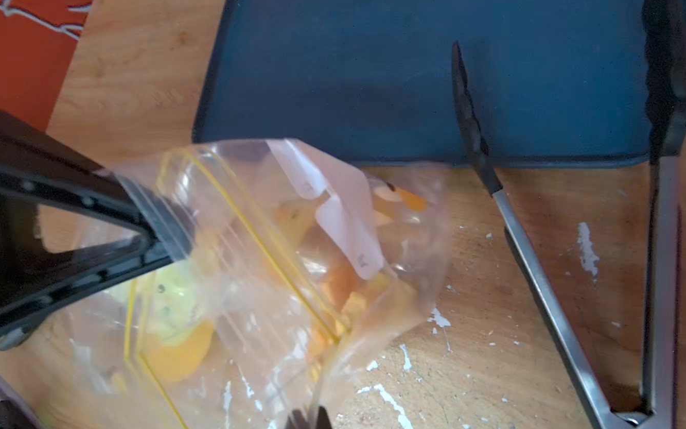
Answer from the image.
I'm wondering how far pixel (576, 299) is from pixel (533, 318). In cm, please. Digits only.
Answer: 2
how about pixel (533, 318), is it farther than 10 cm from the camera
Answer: Yep.
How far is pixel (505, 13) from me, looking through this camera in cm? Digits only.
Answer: 27
